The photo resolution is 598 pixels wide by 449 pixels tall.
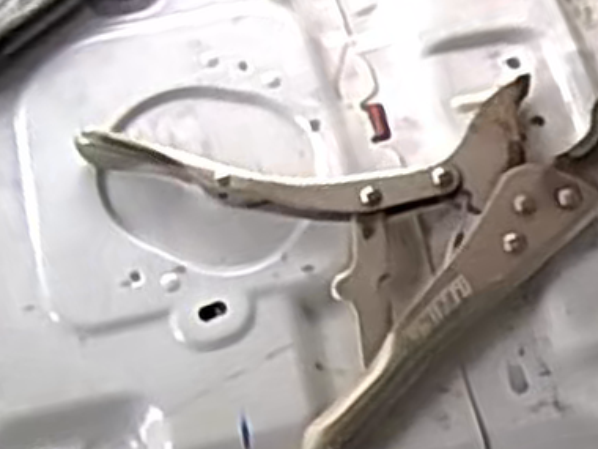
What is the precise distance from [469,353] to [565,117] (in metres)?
0.12

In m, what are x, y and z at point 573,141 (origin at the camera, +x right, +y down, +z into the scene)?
(0.116, -0.035, 0.496)

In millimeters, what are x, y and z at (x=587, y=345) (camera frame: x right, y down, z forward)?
(113, 47, 459)

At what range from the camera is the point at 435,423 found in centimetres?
44.7

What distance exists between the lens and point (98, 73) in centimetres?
51.6

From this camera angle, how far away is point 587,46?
51.7cm

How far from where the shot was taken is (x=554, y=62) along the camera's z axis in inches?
20.08

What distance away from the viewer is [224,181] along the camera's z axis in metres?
0.47

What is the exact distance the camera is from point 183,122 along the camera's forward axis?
505mm

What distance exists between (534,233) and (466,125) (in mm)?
61

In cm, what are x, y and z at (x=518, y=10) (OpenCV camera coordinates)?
(9.8, -9.5, 52.2)

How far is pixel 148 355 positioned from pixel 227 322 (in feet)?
0.11

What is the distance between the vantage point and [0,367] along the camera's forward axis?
456 millimetres

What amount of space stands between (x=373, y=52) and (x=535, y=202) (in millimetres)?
107

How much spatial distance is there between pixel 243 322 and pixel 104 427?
66 mm

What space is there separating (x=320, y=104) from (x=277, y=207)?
0.06 metres

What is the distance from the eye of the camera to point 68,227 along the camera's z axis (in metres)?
0.48

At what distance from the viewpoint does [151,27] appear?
20.94 inches
